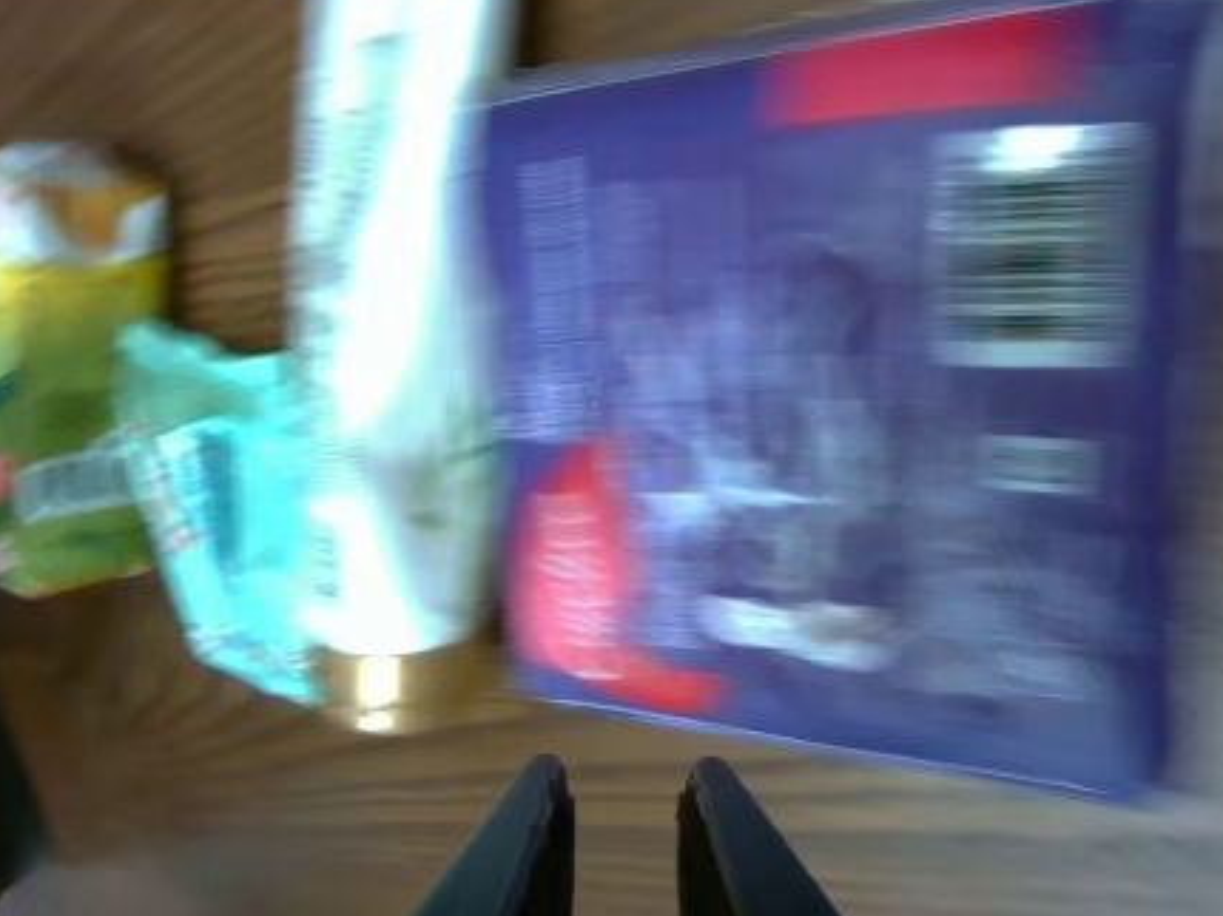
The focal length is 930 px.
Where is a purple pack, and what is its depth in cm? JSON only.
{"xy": [851, 229], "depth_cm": 13.4}
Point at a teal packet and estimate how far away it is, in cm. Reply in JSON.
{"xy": [209, 411], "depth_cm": 26.2}
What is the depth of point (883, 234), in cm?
13.3
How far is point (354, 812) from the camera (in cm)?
34.3
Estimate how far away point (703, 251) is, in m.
0.145
